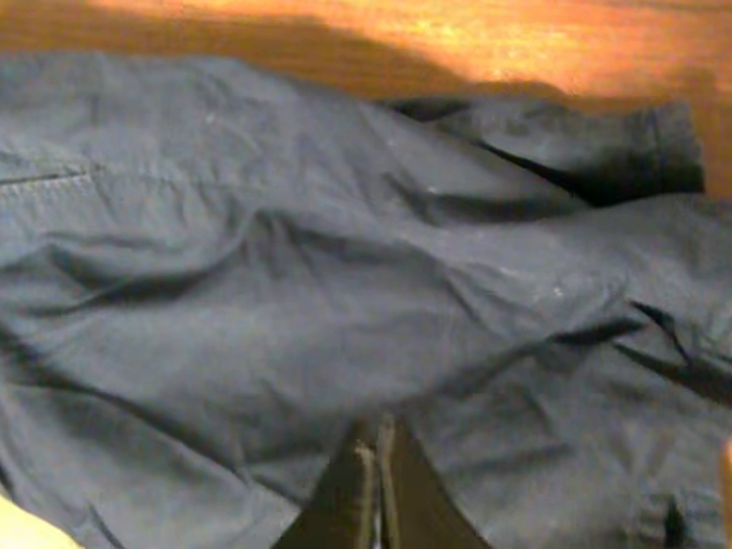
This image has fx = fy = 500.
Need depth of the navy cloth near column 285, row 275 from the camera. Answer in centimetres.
23.6 centimetres
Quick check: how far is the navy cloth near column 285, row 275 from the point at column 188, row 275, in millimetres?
57 millimetres
